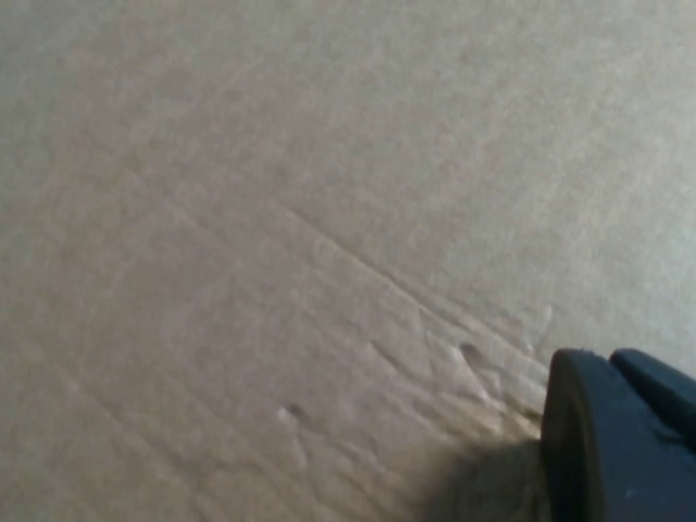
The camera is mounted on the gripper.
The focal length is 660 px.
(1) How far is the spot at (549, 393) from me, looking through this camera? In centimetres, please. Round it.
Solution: 11 centimetres
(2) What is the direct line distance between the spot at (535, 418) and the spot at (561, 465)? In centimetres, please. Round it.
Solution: 2 centimetres
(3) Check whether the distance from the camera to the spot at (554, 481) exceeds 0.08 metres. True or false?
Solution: True
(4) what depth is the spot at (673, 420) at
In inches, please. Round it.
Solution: 4 inches
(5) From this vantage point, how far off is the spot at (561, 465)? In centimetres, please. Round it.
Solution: 11 centimetres
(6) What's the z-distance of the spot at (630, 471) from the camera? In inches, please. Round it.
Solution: 3 inches
